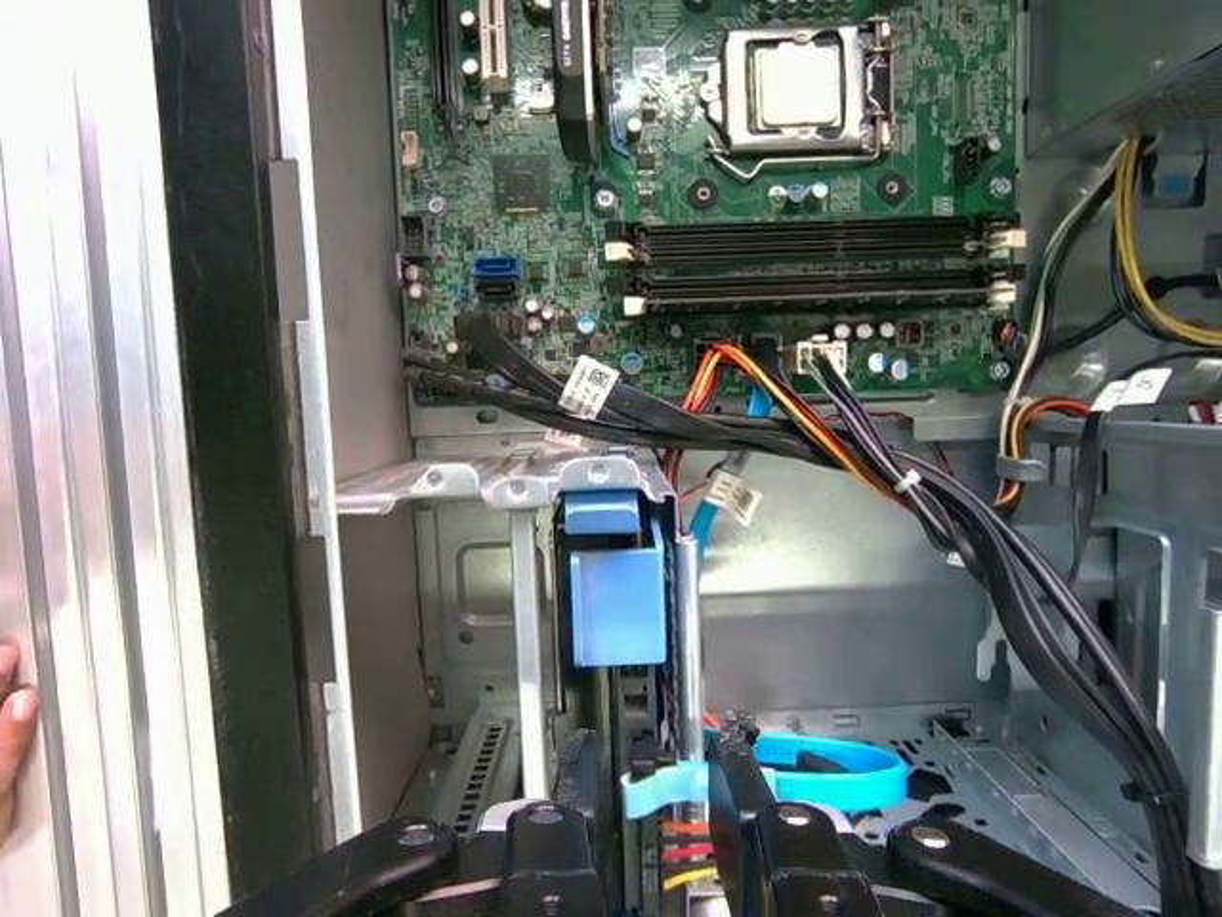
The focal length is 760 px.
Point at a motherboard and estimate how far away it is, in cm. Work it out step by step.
Pixel: (642, 180)
Edge pixels: (400, 198), (1012, 198)
Apparent size = 1012 - 400 = 612 px
True size ≈ 24.2 cm
Distance from the camera = focal length × true size / apparent size = 760 × 24.2 / 612 = 30.1 cm
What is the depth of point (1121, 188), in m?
0.28
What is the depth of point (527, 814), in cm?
11.0
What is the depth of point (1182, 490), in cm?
21.7
